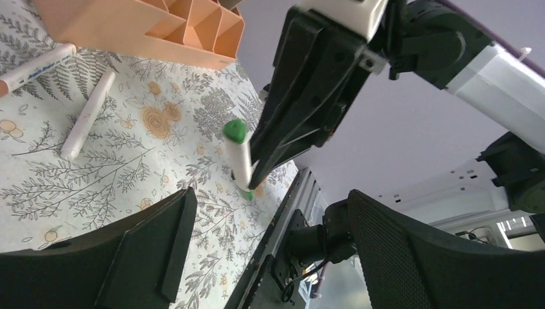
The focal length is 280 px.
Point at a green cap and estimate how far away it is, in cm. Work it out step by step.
Position in the image: (235, 127)
Edge pixels: (223, 127), (245, 133)
Apparent size = √((245 − 223)² + (133 − 127)²) = 23 px
True size ≈ 1.2 cm
Depth = focal length × true size / apparent size = 280 × 1.2 / 23 = 14.6 cm
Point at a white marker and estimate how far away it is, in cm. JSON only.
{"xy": [78, 134], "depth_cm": 25.1}
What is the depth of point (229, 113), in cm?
53.1
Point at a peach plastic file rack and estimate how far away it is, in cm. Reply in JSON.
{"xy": [182, 31], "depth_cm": 40.3}
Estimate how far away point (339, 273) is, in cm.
68.2
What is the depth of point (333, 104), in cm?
21.4
